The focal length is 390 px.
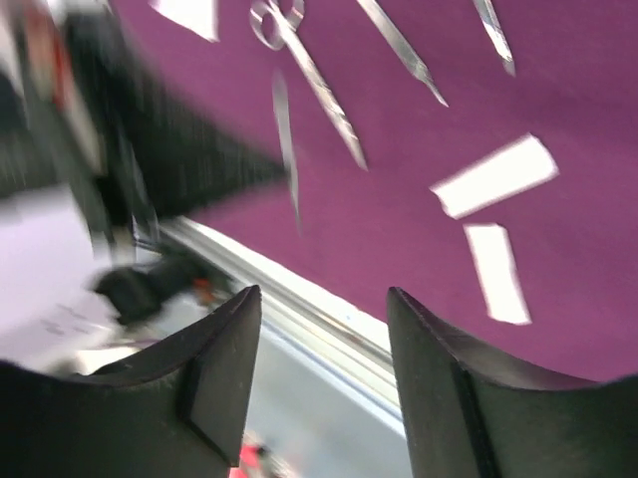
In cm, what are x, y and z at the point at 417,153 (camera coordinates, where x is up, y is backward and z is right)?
(5.9, -25.2, 5.8)

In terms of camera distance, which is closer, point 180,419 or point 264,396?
point 180,419

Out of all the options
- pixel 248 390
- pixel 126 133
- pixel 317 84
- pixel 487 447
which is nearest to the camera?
pixel 487 447

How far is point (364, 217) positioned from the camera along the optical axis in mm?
312

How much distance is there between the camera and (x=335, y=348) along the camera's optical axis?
0.45 m

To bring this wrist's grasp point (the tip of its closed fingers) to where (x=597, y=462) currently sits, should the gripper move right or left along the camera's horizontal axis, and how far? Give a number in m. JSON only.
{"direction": "right", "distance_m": 0.029}

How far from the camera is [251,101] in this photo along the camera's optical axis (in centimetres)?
33.3

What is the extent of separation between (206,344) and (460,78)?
7.69 inches

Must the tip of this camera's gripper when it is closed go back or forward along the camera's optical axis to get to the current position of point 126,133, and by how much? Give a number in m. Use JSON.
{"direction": "forward", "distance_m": 0.019}

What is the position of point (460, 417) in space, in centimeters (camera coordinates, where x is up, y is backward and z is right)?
(-3.1, -7.0, 2.4)

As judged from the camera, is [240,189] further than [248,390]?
Yes

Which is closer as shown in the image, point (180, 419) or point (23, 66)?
point (180, 419)

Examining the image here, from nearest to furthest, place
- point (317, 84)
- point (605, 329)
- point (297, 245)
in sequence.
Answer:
point (605, 329) → point (317, 84) → point (297, 245)

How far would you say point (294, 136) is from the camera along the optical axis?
0.32 m

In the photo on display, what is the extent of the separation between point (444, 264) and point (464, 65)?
0.13 metres

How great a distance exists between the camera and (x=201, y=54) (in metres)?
0.34

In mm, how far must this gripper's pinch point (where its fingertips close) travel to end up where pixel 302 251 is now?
242

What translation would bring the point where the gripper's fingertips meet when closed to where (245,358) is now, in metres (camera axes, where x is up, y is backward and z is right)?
(-0.018, 0.026, -0.024)

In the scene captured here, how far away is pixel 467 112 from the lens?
21.8 centimetres

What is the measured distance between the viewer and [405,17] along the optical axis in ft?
0.71

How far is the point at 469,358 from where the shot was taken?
78 mm

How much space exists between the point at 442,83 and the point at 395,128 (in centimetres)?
4.3

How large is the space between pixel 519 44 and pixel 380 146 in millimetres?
104

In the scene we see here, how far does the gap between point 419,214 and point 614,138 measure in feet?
0.40

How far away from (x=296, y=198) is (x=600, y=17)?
24.6cm

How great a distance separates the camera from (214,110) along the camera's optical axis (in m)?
0.37

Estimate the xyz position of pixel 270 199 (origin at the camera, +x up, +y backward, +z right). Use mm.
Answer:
(45, -383, -55)
